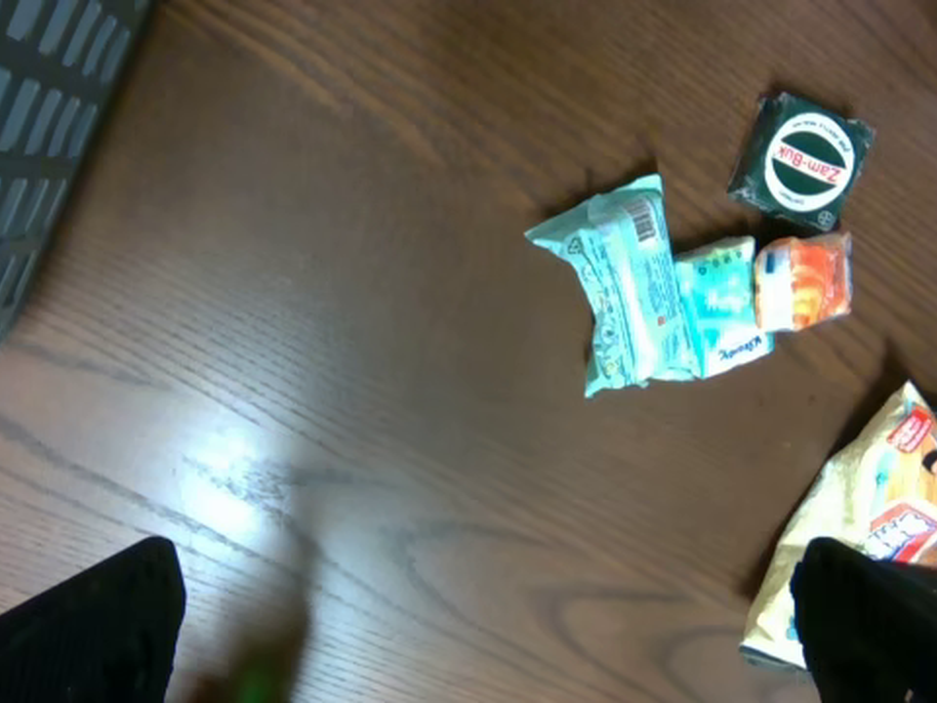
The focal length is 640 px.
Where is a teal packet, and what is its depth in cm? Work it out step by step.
Pixel: (610, 235)
Edges: (591, 197), (625, 385)
Size in the image = sqrt((625 - 591)^2 + (385 - 197)^2) = 191 px
True size: about 10.8 cm
Distance from the camera = focal length * true size / size in the image = 640 * 10.8 / 191 = 36.2 cm
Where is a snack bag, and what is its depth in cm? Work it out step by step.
Pixel: (801, 264)
Edges: (756, 286), (849, 278)
Size in the image = sqrt((849 - 756)^2 + (286 - 278)^2) = 93 px
True size: about 5.6 cm
Distance from the camera = focal length * true size / size in the image = 640 * 5.6 / 93 = 38.5 cm
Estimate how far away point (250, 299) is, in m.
0.351
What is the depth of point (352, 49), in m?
0.336
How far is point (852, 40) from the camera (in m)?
0.387
